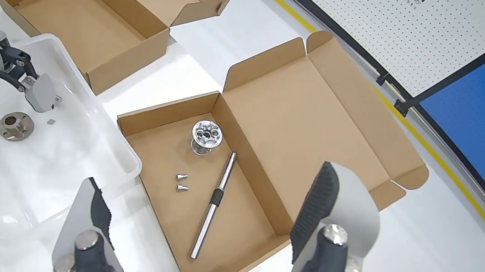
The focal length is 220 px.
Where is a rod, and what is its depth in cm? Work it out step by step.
Location: (217, 194)
Opposite edges: (193, 258), (234, 151)
Apparent size = √((234 - 193)² + (258 - 151)²) = 115 px
Real size ≈ 21.2 cm
Distance from the camera = focal length × real size / apparent size = 220 × 21.2 / 115 = 40.6 cm
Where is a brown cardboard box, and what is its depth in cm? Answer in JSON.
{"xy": [290, 110], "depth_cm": 44.4}
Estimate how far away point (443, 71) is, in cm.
136.7
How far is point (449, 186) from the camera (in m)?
1.49
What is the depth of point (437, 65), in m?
1.37
